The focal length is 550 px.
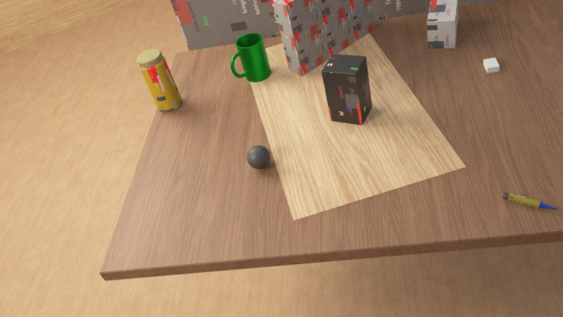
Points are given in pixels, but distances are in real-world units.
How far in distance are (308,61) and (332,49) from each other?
8.2 cm

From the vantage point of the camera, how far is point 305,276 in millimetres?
1760

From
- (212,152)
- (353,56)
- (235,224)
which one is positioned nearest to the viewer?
(235,224)

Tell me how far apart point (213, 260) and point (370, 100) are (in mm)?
493

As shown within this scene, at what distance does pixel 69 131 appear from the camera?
8.738 ft

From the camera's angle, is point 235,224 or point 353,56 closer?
point 235,224

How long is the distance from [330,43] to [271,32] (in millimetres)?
363

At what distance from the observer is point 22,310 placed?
1906mm

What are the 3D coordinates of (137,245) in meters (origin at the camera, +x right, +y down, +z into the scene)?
(-0.281, 0.171, 1.070)

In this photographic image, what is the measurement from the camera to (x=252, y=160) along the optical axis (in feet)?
3.693

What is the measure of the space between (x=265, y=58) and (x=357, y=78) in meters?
0.334

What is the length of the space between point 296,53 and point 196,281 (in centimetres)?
90.1

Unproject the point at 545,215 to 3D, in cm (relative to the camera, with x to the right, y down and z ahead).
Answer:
(44.6, 9.6, 92.2)

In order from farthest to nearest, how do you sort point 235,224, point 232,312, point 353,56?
point 232,312 > point 353,56 > point 235,224

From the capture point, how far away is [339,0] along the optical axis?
1.335 metres

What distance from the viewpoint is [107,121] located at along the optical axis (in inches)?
104.58

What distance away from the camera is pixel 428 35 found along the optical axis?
1319mm

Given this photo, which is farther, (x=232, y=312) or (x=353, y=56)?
(x=232, y=312)

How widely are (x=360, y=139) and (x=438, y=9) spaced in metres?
0.420

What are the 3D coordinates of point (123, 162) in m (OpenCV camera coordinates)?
(-0.693, 0.018, 2.395)

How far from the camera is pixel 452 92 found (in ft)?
3.957

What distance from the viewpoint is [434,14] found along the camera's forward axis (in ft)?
4.298
